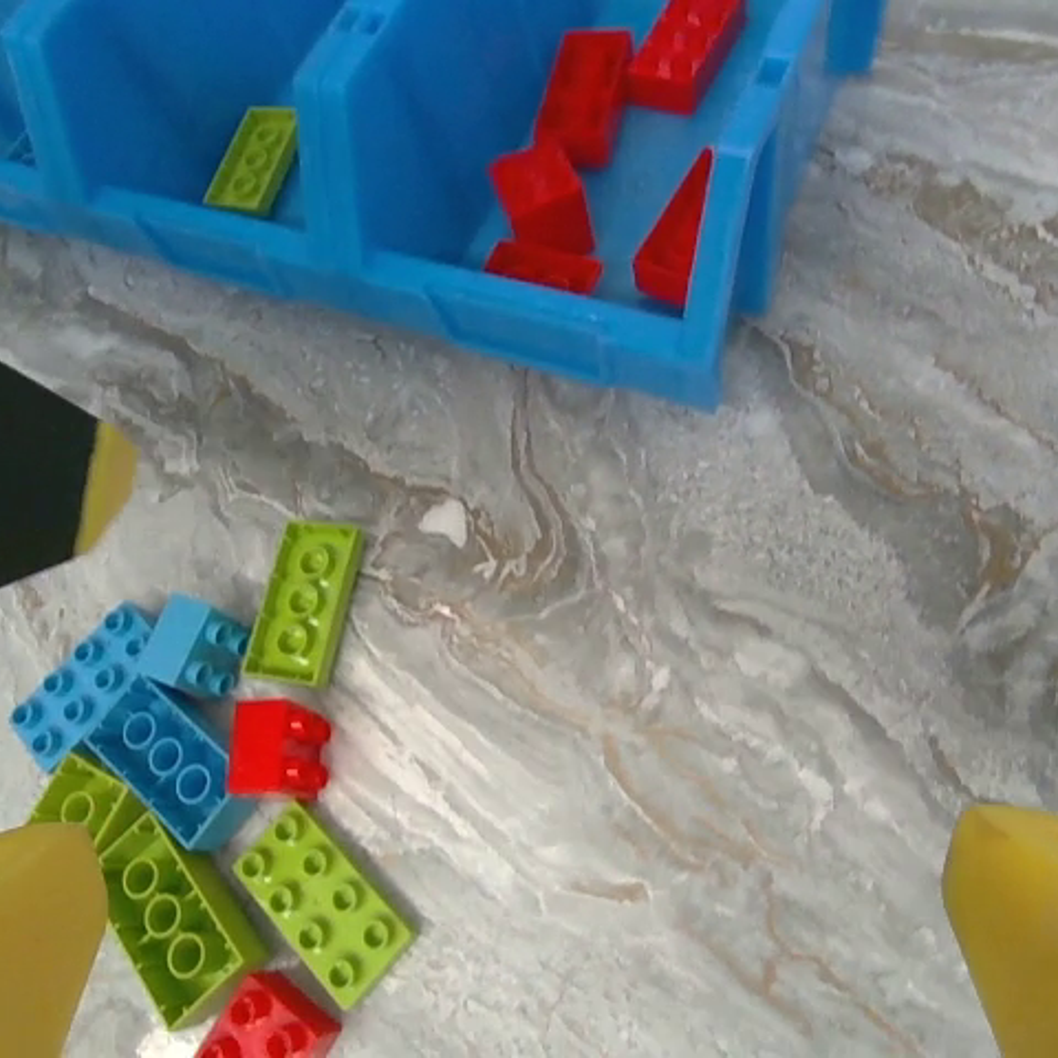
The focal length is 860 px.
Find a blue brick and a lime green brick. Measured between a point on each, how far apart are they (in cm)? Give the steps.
Blue brick: at (73, 699), depth ≈ 32.4 cm
Lime green brick: at (342, 926), depth ≈ 28.2 cm
Offset across the image ≈ 12.9 cm
Depth offset = 32.4 - 28.2 = 4.2 cm
Straight-line distance = √(offset across the image² + depth offset²) = √(12.9² + 4.2²) = 13.6 cm
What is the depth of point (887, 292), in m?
0.339
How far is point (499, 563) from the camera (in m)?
0.331
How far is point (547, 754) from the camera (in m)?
0.298
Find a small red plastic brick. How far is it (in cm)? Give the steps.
Position in the image: (538, 186)
Edge pixels: (526, 150), (560, 248)
Apparent size = √((560 - 526)² + (248 - 150)²) = 104 px
Real size ≈ 4.1 cm
Depth = focal length · real size / apparent size = 860 · 4.1 / 104 = 33.9 cm
